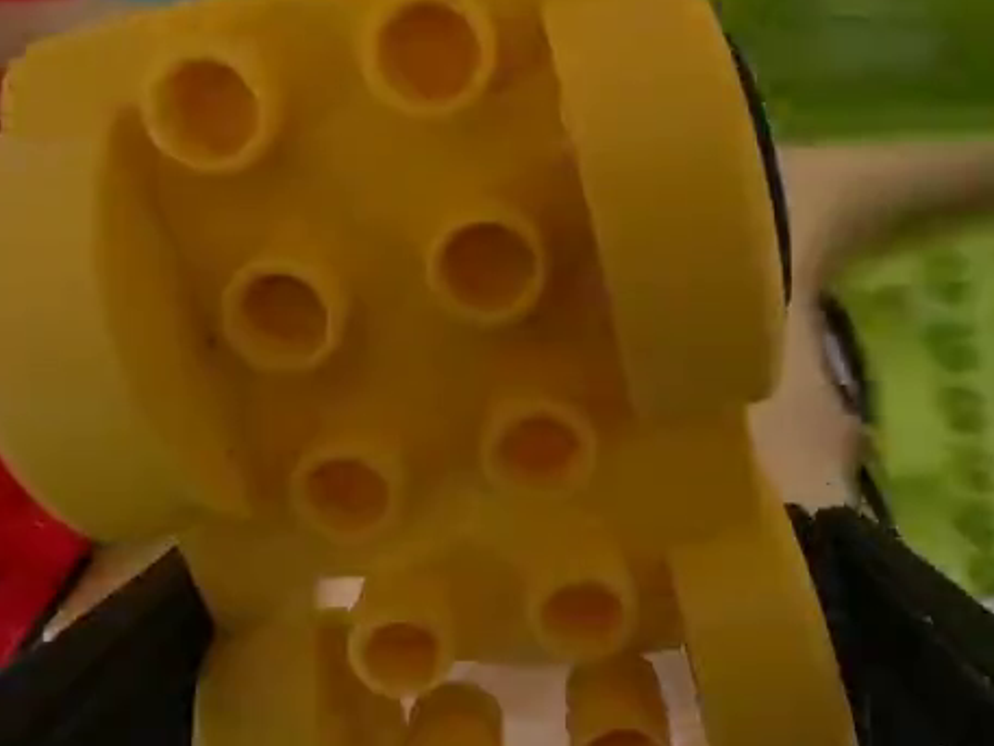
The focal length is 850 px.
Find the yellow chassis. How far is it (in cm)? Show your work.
Position in the image: (401, 185)
Opposite edges: (25, 486), (785, 314)
Apparent size = sqrt((785 - 25)^2 + (486 - 314)^2) = 779 px
Physical size ≈ 5.7 cm
Depth = focal length * physical size / apparent size = 850 * 5.7 / 779 = 6.2 cm
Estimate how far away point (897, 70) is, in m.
0.145
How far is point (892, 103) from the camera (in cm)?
14.2
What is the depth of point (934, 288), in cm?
17.0
